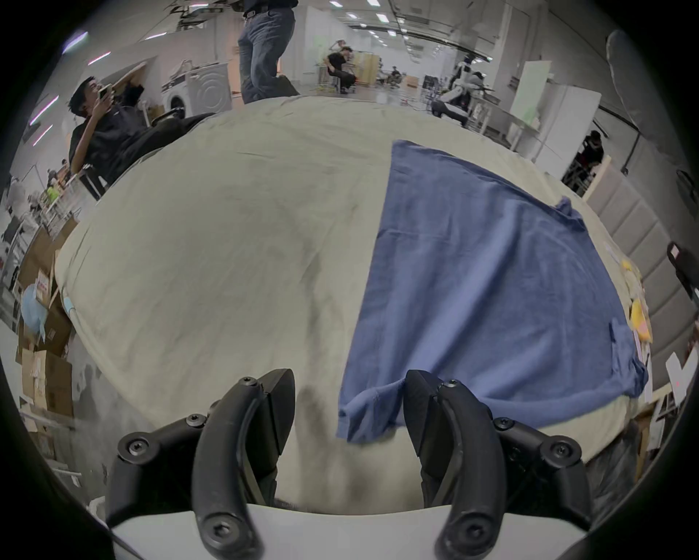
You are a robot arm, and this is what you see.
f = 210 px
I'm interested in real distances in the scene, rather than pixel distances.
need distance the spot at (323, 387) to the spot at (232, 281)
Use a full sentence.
Measured point to point, the spot at (323, 387) and the spot at (232, 281) are 113mm apart.
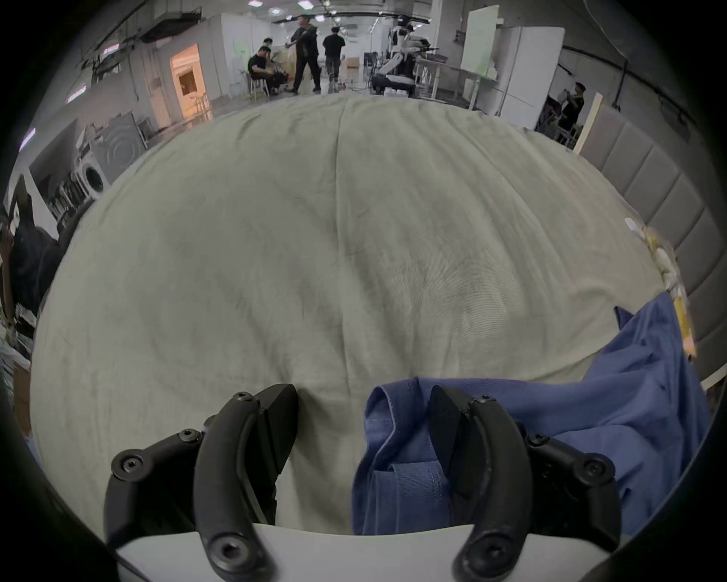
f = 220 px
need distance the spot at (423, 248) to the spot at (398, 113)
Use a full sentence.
Measured point to point, the spot at (423, 248) and the spot at (398, 113) are 304mm apart.
